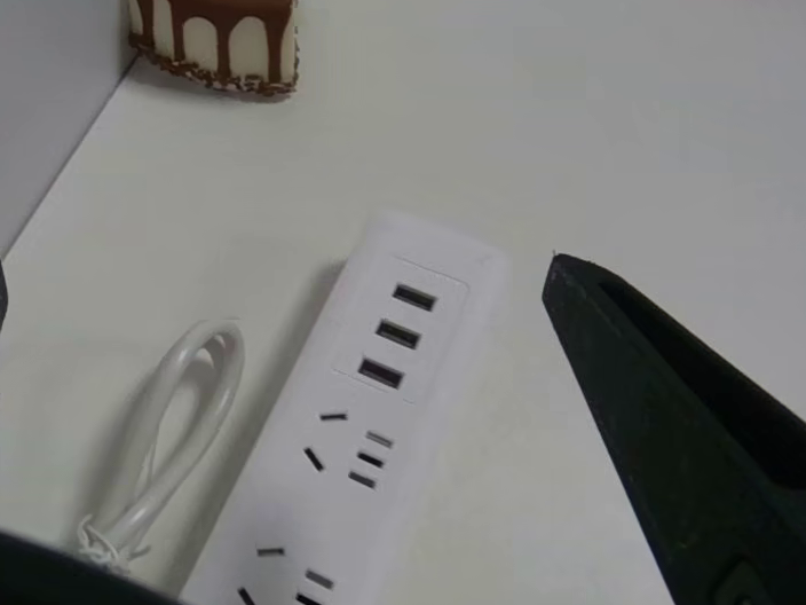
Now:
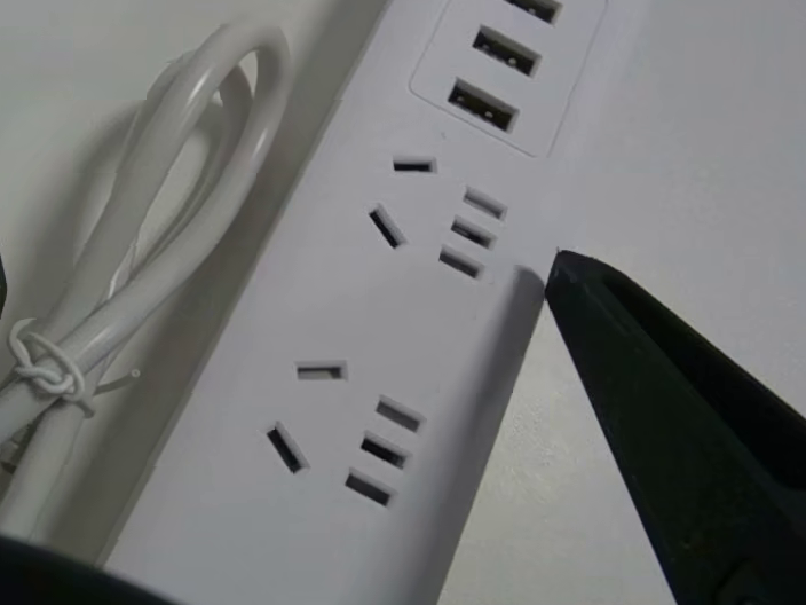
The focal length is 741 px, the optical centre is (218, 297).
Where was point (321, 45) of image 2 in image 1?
[299, 319]
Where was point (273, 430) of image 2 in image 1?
[241, 588]
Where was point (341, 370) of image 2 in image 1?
[284, 550]
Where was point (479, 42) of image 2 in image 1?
[380, 330]
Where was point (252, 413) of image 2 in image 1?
[228, 578]
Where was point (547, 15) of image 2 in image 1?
[428, 305]
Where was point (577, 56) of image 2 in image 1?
[447, 332]
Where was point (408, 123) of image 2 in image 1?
[330, 389]
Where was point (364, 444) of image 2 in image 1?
[297, 597]
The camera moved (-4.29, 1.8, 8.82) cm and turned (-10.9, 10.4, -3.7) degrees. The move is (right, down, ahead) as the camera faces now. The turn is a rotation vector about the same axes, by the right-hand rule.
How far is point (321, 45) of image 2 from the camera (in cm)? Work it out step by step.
Same point in image 1: (299, 319)
Lens distortion: small
Corrected for the turn = (299, 319) rotated by (10.9, -10.4, 3.7) degrees = (167, 178)
Disparity in x = 167 - 321 = -154 px
Pixels from centre = 167 - 218 = -51 px
Depth = (focal length · move right - pixels from centre · move ahead) / disparity = (741 · (-4.29) - (-51) · 8.82) / (-154) = (-3178.89 - (-449.82)) / (-154) = -2729.07 / (-154) = 17.7 cm
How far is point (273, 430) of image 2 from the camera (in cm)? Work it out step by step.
Same point in image 1: (241, 588)
Lens distortion: small
Corrected for the turn = (241, 588) rotated by (10.9, -10.4, 3.7) degrees = (94, 434)
Disparity in x = 94 - 273 = -179 px
Pixels from centre = 94 - 218 = -124 px
Depth = (focal length · move right - pixels from centre · move ahead) / disparity = (741 · (-4.29) - (-124) · 8.82) / (-179) = (-3178.89 - (-1093.68)) / (-179) = -2085.21 / (-179) = 11.6 cm
